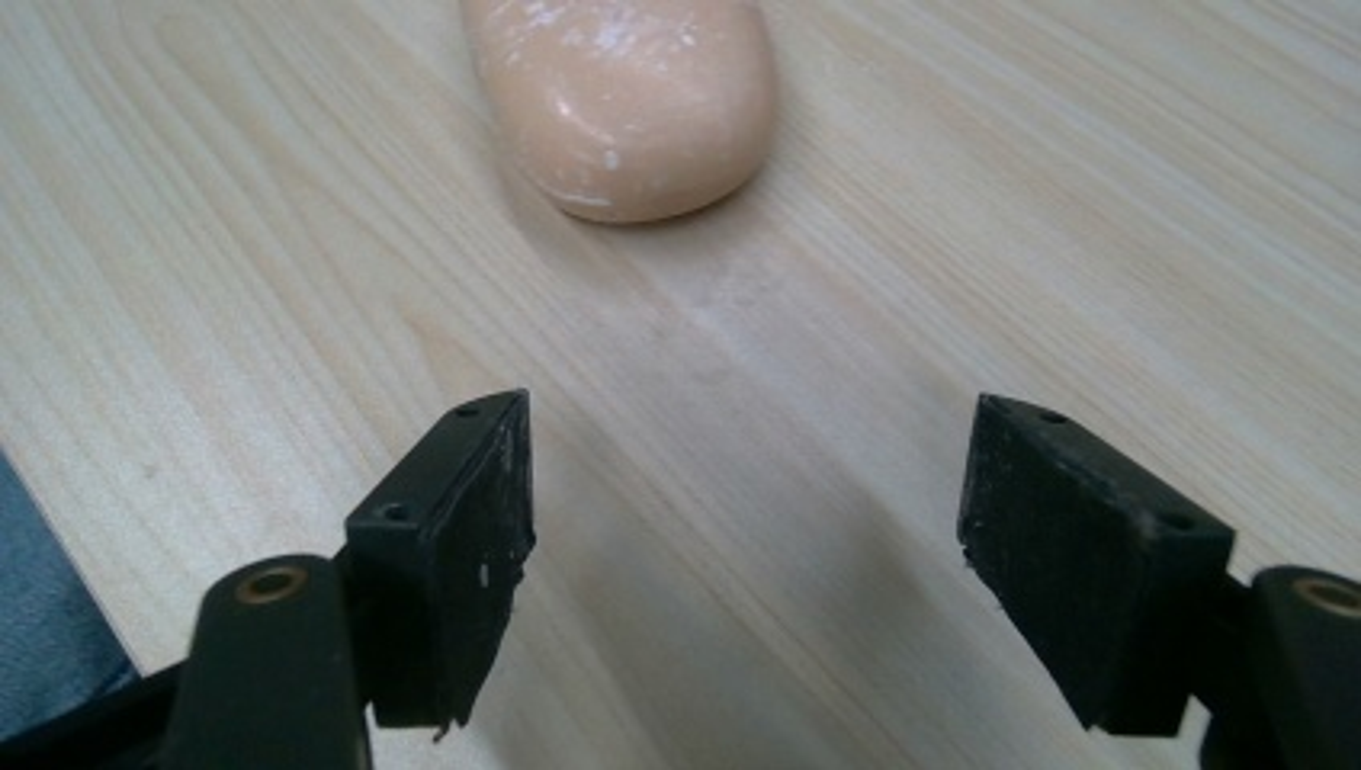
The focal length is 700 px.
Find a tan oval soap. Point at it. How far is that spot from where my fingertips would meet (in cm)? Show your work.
Where the fingertips would meet: pixel (734, 425), depth ≈ 11.2 cm
Tan oval soap: pixel (627, 81), depth ≈ 12.4 cm
Forward = object depth - fingertip depth = 12.4 - 11.2 = 1.2 cm
Right of the fingertips ≈ -1.8 cm
Down from the fingertips ≈ -6.0 cm
Distance = sqrt(forward^2 + right^2 + down^2) = sqrt(1.2^2 + (-1.8)^2 + (-6.0)^2) = 6.4 cm
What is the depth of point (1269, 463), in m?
0.130
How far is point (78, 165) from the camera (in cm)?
14.6
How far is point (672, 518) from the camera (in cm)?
12.4
